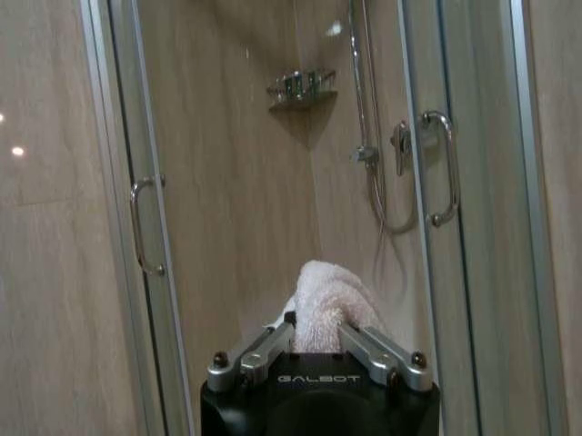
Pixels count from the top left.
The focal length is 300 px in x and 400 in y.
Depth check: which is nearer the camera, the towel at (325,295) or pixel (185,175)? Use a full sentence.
In the depth comparison of the towel at (325,295) and pixel (185,175), the closer one is the towel at (325,295).
